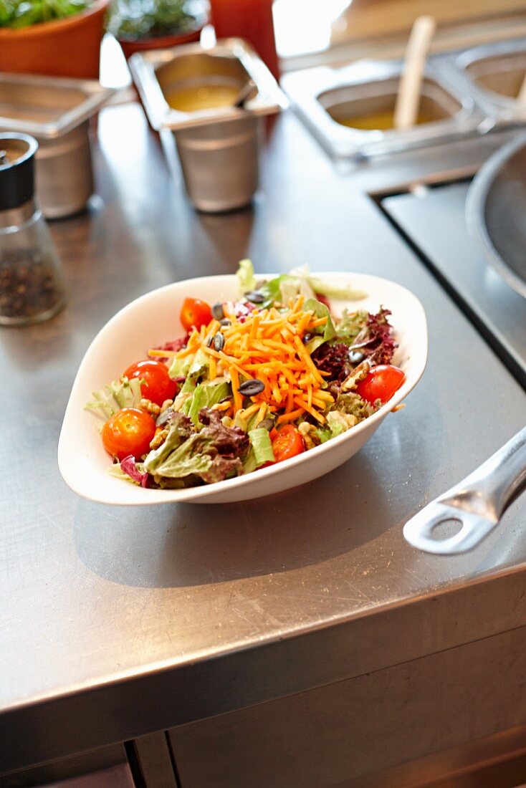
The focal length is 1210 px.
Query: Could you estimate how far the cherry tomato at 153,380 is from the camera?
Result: 75.6 cm
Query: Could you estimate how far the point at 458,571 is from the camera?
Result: 70.5 cm
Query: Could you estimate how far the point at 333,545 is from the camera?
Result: 72.3 cm
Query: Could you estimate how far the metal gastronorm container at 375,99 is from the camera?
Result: 120.2 cm
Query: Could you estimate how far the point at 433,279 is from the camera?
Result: 91.0 cm
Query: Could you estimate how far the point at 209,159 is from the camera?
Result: 97.3 cm
